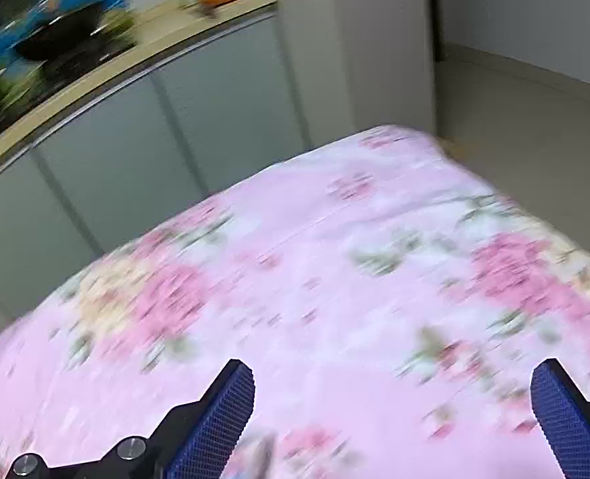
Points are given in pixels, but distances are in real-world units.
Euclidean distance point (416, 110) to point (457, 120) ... 66 cm
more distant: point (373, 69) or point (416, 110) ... Point (416, 110)
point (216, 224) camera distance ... 42 cm
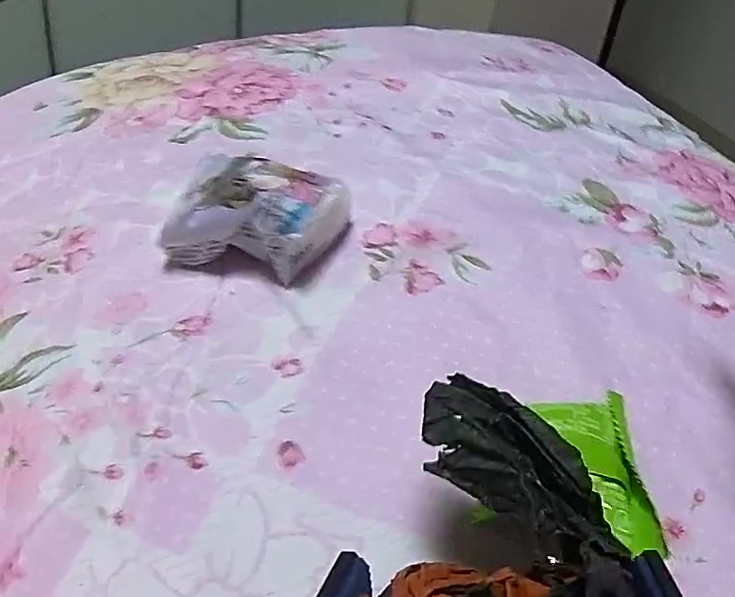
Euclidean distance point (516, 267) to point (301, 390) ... 11 cm
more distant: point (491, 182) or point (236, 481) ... Point (491, 182)
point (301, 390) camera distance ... 19 cm
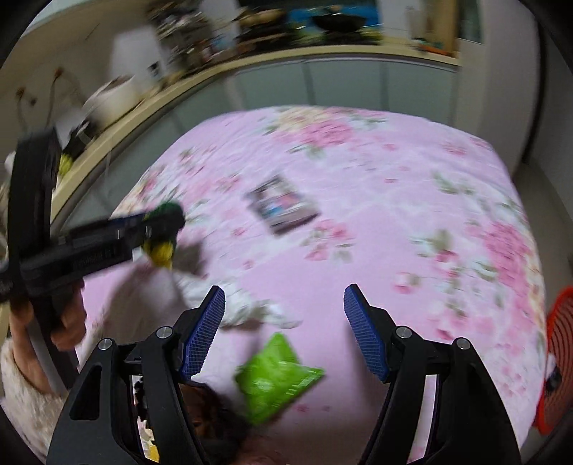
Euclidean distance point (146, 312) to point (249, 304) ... 12 cm
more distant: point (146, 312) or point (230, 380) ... Point (146, 312)
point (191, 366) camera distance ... 7 cm
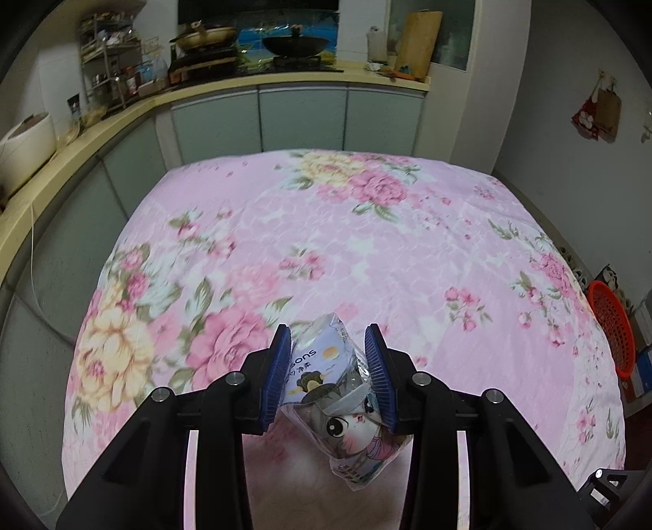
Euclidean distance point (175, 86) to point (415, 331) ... 139 cm
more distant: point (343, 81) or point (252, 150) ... Point (252, 150)
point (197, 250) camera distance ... 24 cm
